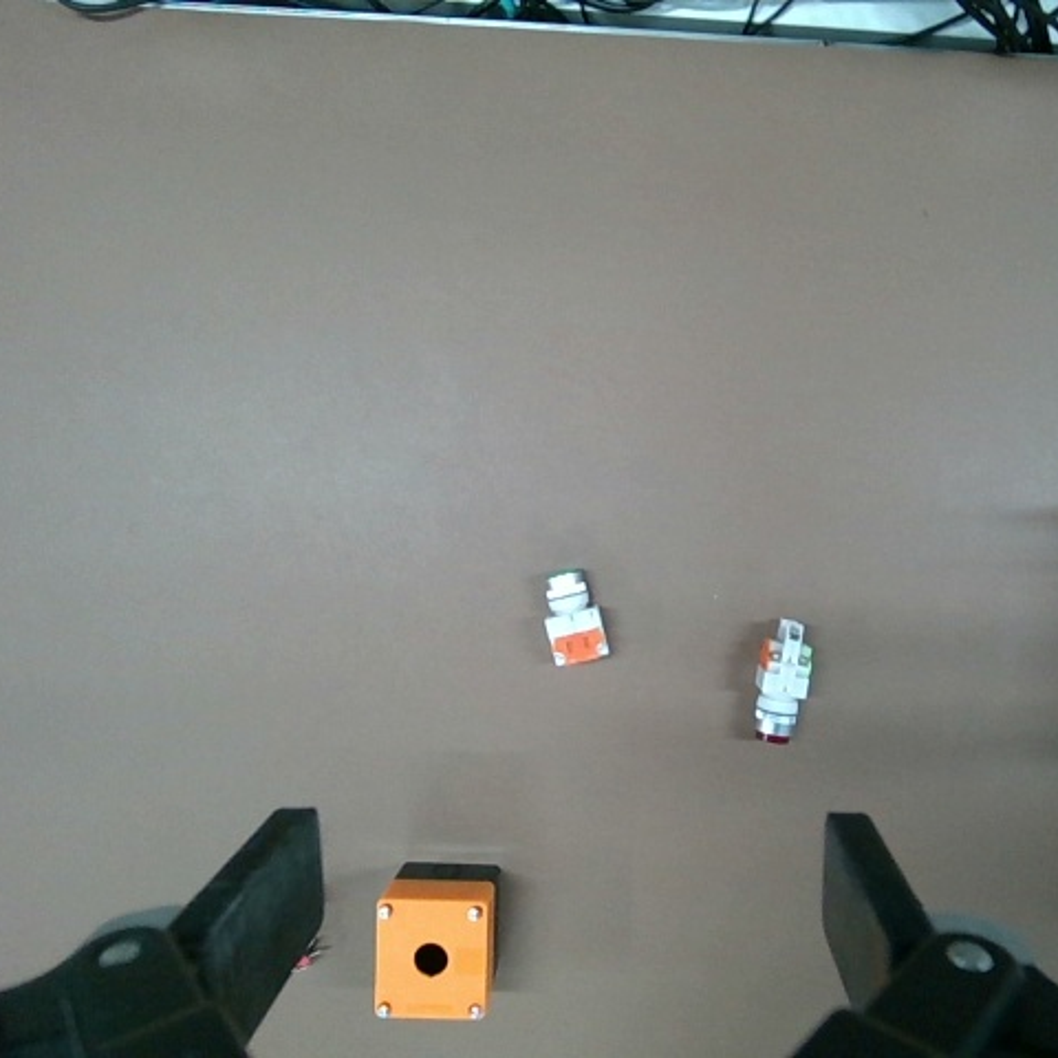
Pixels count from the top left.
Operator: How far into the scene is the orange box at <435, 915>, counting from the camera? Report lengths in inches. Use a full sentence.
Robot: In camera coordinates, the orange box at <435, 915> has a depth of 21.5 in.
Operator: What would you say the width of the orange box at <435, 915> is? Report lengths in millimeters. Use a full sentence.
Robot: The real width of the orange box at <435, 915> is roughly 75 mm.
